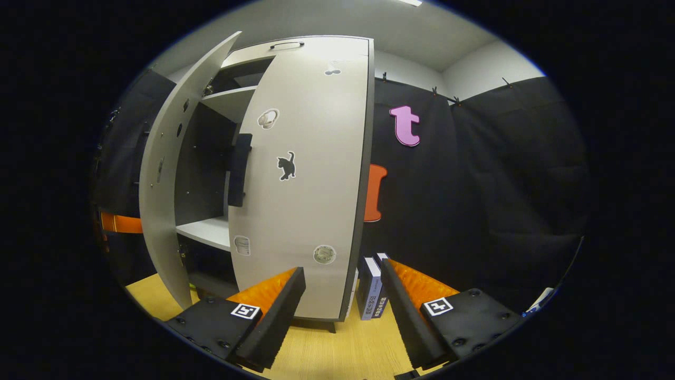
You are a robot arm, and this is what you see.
Give the depth of the grey cabinet at (232, 105) relative to the camera. Answer in inches. 16.4 in.
Give the depth of pixel (273, 166) relative to the camera. Answer in inches. 11.9 in.
Give the depth of pixel (247, 110) relative to the camera. Answer in inches. 11.6 in.
Give the depth of pixel (443, 150) relative to the camera. Answer in inches. 32.4 in.
Give the depth of pixel (326, 211) relative to the camera. Answer in inches. 12.5 in.
Give the depth of pixel (310, 267) relative to the camera. Answer in inches. 12.6 in.
